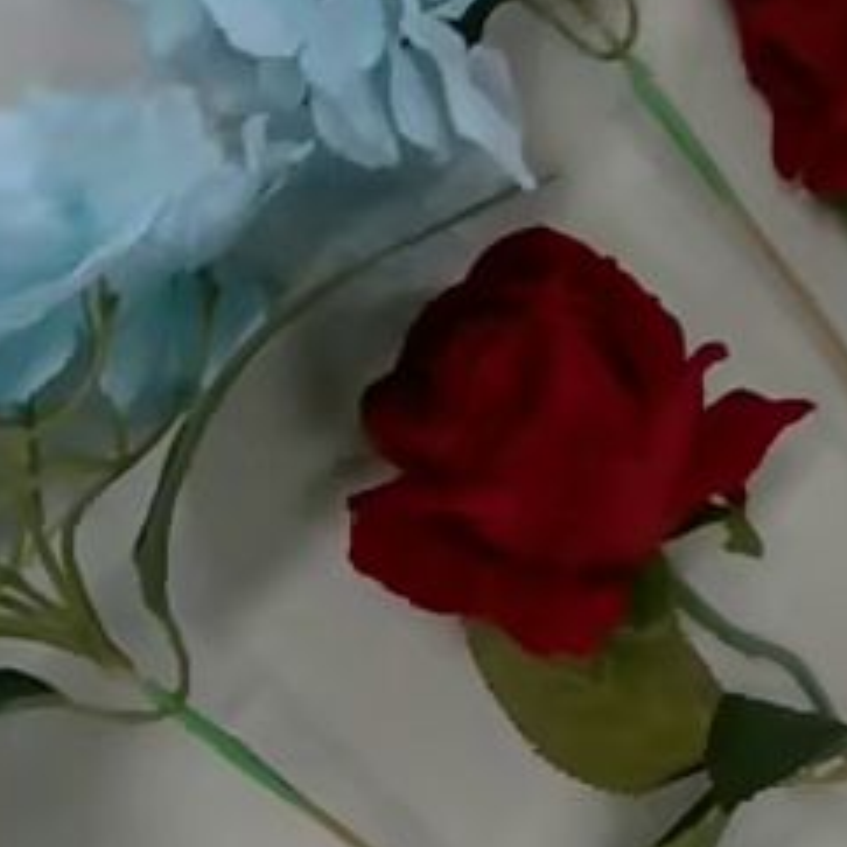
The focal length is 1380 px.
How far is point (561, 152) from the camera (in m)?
0.330
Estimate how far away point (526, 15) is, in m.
0.327
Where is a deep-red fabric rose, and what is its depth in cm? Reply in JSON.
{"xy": [544, 428], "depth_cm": 25.7}
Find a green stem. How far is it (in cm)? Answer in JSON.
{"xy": [194, 722], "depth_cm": 26.7}
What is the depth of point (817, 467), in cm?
35.2
